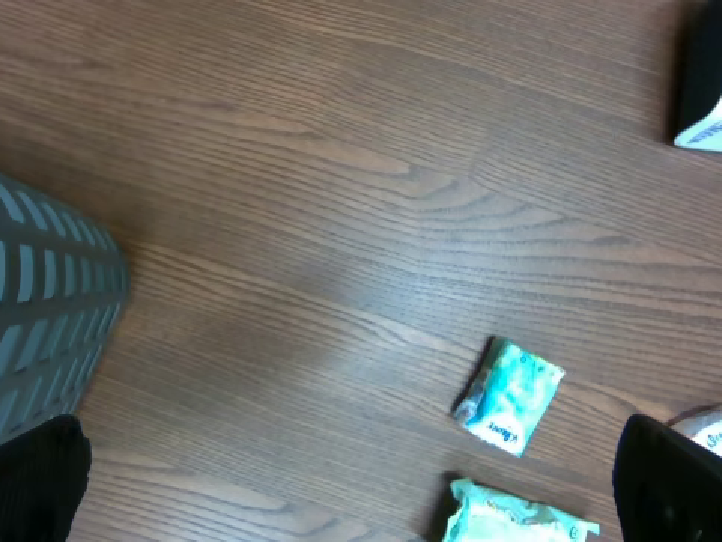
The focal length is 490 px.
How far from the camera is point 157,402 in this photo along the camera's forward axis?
0.370 meters

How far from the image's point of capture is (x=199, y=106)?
0.378m

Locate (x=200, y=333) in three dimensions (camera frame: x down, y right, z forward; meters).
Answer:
(0.049, -0.126, 0.374)

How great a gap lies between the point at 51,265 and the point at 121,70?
224mm

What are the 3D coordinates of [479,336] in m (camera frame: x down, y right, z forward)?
(0.052, 0.093, 0.394)

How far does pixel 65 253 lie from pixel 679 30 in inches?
19.01

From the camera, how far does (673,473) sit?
0.270 ft

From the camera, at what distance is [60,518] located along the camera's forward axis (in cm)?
8.2

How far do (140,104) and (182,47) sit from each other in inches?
2.23

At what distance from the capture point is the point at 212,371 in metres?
0.375

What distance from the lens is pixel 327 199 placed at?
385 mm

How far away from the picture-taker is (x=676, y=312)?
0.409 m

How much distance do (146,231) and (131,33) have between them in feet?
0.518

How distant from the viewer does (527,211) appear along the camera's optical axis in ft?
1.312

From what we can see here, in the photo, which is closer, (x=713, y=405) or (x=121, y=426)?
(x=121, y=426)

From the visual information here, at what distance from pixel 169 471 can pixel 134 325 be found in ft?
0.385

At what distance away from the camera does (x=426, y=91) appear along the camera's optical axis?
394 millimetres

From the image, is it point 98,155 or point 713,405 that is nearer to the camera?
point 98,155

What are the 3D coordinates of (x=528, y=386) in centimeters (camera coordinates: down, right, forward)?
(8.4, 12.1, 36.4)

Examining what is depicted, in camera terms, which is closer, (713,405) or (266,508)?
(266,508)

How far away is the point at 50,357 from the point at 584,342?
37.6 centimetres
